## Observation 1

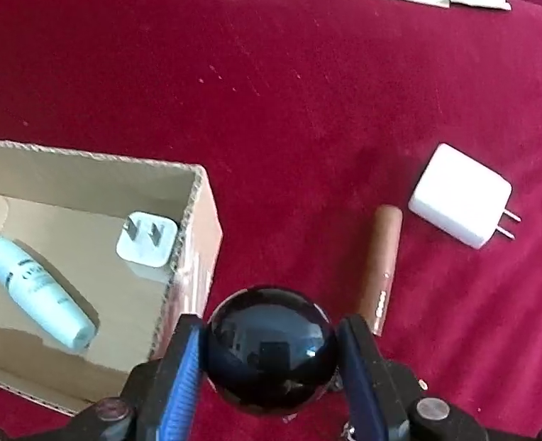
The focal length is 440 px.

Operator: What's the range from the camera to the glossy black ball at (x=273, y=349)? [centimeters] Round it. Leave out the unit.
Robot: 10
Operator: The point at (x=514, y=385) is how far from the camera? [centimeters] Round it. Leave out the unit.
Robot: 21
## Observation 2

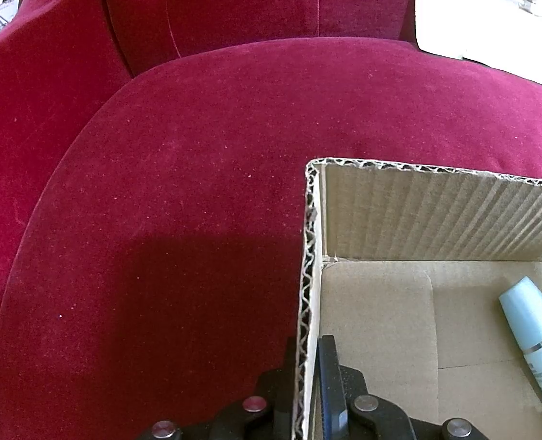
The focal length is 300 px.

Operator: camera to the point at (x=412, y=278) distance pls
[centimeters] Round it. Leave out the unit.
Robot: 13
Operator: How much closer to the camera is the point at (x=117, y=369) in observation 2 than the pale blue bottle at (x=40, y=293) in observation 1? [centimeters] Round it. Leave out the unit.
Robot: 7
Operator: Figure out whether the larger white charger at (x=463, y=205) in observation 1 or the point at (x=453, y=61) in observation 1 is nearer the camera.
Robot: larger white charger at (x=463, y=205) in observation 1
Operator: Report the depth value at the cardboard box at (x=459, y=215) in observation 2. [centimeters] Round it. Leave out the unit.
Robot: 11
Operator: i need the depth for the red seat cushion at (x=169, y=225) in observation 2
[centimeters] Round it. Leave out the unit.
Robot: 18
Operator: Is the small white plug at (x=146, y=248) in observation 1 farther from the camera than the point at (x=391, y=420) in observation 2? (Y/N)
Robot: Y
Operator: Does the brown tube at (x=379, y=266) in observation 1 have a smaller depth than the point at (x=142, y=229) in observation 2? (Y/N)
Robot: N
